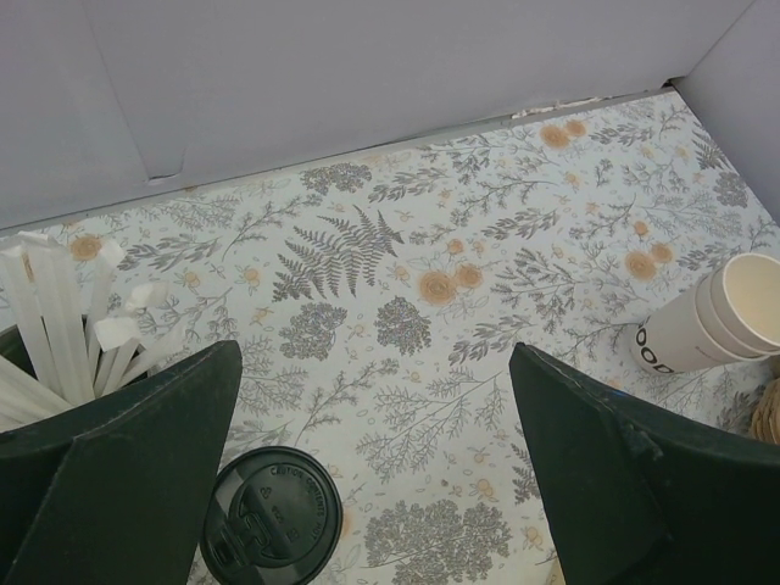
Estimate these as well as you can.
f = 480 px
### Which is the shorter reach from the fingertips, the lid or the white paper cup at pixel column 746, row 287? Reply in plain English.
Of the lid and the white paper cup at pixel column 746, row 287, the one with less distance to the fingertips is the lid.

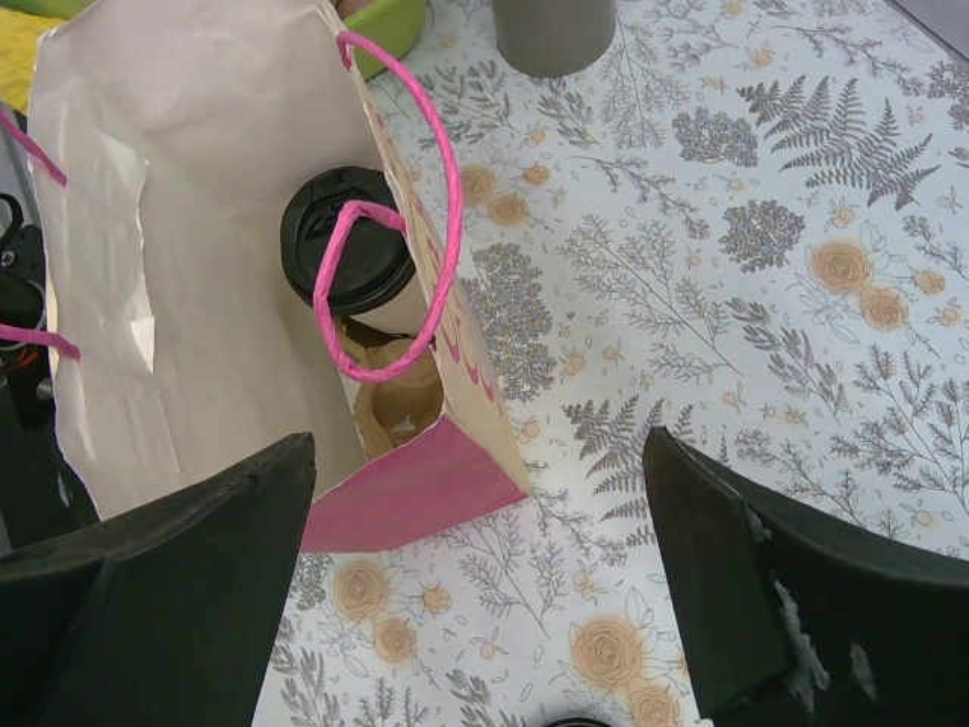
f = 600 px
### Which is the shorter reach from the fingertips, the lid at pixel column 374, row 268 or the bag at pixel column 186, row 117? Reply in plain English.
Of the lid at pixel column 374, row 268 and the bag, the one with less distance to the fingertips is the lid.

